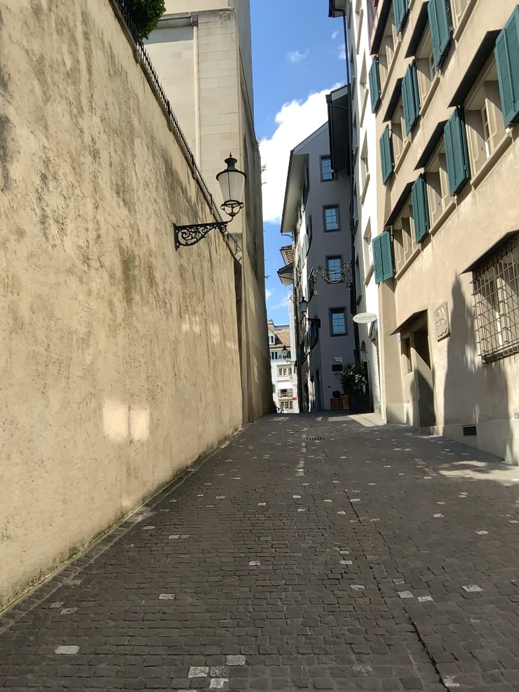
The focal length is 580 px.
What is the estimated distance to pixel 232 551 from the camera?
4.65m

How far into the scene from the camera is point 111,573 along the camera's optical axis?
4.20 m

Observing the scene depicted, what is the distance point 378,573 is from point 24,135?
4084mm

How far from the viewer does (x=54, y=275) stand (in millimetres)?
4590

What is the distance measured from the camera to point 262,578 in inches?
160

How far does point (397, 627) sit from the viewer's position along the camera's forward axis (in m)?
3.28

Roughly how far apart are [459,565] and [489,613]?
812 mm

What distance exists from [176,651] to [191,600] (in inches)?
27.0

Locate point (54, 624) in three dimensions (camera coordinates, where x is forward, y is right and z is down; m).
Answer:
(3.37, -1.20, 1.63)

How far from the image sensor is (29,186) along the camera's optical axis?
169 inches

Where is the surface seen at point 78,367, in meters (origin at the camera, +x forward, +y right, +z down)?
(4.89, -1.54, 0.20)

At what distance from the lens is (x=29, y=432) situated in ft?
13.2

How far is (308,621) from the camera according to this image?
338 cm

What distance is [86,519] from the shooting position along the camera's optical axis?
4812 millimetres

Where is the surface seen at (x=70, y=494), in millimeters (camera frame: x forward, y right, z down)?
(4535, -1494, 1183)
